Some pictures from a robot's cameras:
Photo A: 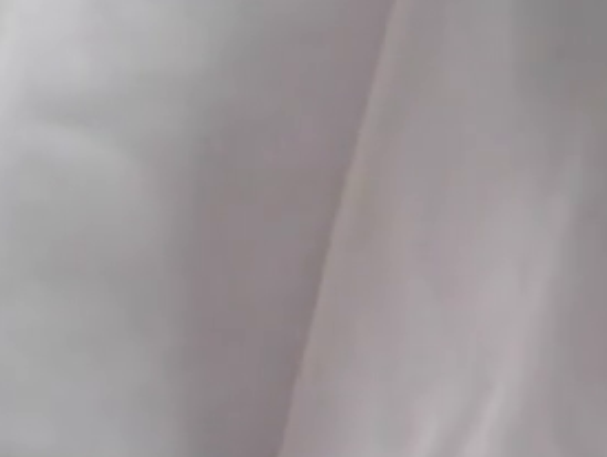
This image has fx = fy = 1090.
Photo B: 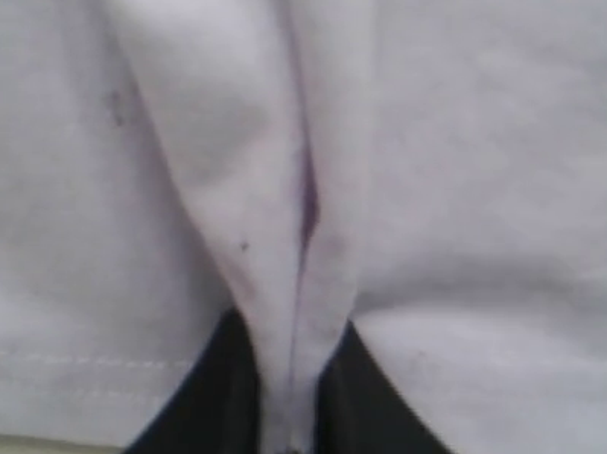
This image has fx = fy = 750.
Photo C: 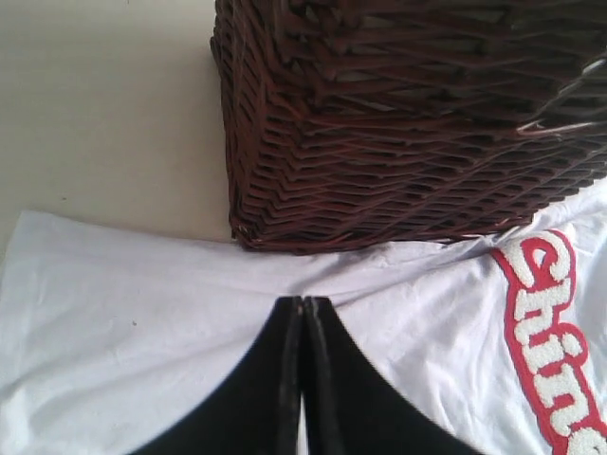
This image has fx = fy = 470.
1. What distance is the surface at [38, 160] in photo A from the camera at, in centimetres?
20.4 centimeters
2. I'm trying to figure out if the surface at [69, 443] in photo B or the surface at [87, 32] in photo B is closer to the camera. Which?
The surface at [87, 32] in photo B
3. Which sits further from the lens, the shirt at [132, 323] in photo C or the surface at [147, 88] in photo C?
The surface at [147, 88] in photo C
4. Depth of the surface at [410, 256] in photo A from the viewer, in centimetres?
21.3 centimeters
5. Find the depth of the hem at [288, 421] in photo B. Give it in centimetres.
10.1 centimeters
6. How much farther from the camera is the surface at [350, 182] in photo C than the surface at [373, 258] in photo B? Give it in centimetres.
15.3 centimeters
